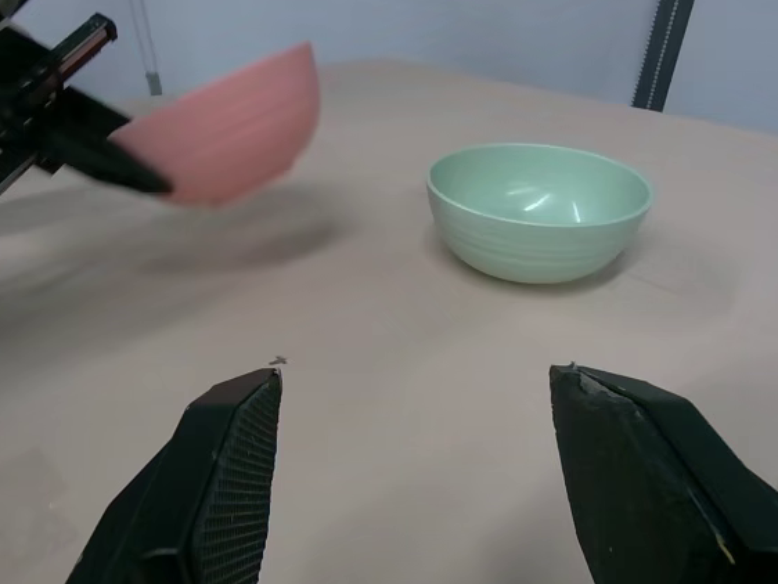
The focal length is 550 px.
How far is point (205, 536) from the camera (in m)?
0.061
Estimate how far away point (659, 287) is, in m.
0.328
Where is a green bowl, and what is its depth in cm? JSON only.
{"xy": [539, 206], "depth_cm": 37.6}
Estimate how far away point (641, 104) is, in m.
0.860
